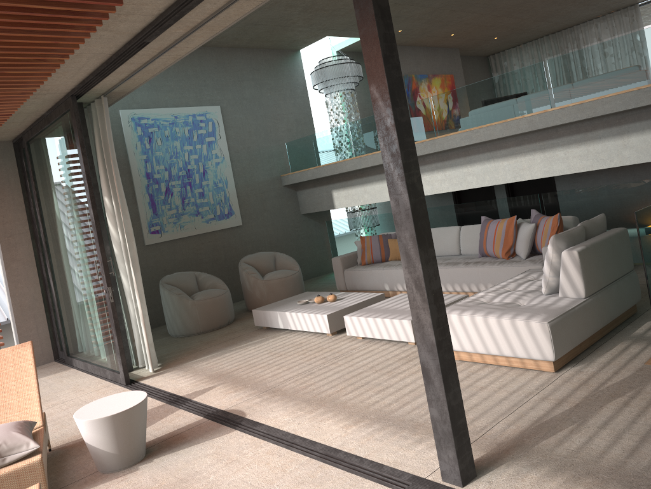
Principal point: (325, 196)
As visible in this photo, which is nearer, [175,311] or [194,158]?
[175,311]

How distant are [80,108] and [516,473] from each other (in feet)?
17.6

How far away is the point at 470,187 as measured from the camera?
298 inches

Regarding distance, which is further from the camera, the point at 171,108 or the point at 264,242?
the point at 264,242

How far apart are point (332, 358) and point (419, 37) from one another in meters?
8.26

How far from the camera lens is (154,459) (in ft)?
12.3

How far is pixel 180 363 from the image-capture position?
600cm

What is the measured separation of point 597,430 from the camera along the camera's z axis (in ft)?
9.81

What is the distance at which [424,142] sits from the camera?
767 cm

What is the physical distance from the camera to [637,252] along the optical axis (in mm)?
6582

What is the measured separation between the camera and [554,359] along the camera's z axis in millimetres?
3802

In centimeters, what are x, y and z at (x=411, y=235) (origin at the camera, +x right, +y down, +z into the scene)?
(41, 19, 270)

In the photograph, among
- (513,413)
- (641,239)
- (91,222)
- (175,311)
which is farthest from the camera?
(175,311)

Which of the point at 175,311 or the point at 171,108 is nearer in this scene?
the point at 175,311

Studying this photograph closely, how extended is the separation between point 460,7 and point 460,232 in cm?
476

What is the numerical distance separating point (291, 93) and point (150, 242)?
3.92 meters

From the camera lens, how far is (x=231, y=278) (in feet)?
30.5

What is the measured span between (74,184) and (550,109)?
524 cm

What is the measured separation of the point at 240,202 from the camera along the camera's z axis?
31.4ft

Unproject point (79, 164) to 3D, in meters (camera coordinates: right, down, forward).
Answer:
(-2.48, -0.33, 5.67)

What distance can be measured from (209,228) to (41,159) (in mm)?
3033

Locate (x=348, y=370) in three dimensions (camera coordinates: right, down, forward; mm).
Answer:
(191, 1462, 4757)

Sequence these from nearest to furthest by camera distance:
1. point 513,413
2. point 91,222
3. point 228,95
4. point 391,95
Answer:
1. point 391,95
2. point 513,413
3. point 91,222
4. point 228,95
